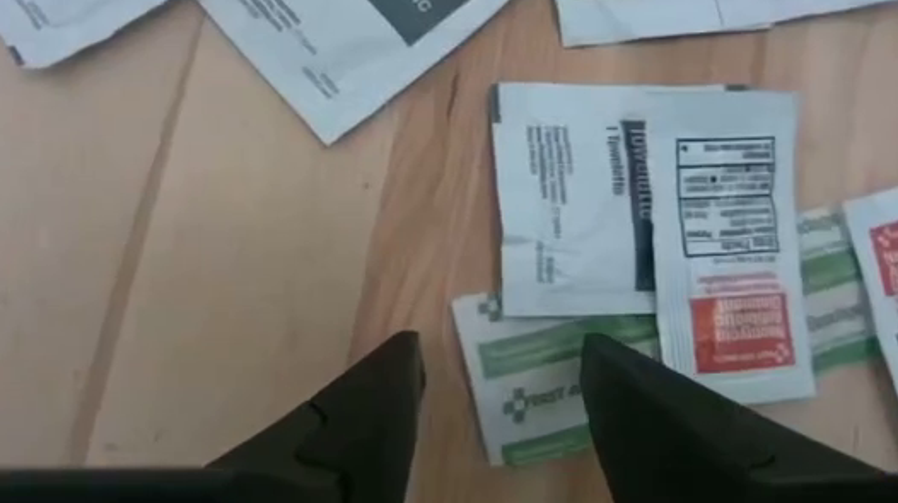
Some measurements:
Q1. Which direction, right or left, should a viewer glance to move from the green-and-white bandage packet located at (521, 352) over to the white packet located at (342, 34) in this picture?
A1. Left.

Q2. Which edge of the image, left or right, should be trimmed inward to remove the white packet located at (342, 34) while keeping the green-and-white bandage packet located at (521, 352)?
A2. Left.

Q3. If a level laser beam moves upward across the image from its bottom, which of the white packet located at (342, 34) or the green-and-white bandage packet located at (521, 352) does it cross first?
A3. The green-and-white bandage packet.

